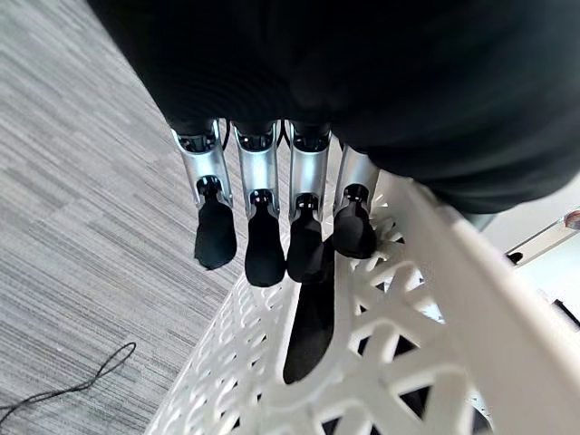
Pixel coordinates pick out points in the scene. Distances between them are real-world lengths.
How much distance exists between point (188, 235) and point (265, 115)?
3.342ft

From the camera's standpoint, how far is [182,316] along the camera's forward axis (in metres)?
0.819

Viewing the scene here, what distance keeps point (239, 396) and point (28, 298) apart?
731mm

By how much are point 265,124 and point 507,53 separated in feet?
0.226

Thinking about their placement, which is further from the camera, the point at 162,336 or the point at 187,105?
the point at 162,336

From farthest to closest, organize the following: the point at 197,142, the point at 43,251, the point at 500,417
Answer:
the point at 43,251 > the point at 197,142 > the point at 500,417

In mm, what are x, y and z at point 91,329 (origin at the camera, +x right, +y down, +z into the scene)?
(-474, 219, 655)

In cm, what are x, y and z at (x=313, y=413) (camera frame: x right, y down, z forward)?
(0.5, 4.9, 7.8)

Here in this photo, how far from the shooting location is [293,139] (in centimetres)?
10.1

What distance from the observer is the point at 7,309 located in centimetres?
57.5

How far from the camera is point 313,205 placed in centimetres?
12.0

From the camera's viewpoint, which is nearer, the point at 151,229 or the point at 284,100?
the point at 284,100

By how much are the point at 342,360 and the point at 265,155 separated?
7.6cm

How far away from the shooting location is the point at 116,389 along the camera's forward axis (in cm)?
62.3

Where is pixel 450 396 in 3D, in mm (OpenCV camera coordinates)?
(29, 31, 54)

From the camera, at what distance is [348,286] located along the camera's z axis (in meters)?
0.094

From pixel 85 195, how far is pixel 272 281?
0.968m

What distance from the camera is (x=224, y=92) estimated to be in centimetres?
6.4

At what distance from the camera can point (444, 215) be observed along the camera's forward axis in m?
0.074

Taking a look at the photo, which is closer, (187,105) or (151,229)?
(187,105)

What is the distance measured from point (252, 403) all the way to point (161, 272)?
0.839 m

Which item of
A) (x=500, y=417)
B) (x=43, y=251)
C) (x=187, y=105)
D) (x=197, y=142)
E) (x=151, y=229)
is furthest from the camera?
(x=151, y=229)

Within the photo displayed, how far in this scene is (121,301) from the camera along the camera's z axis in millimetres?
738
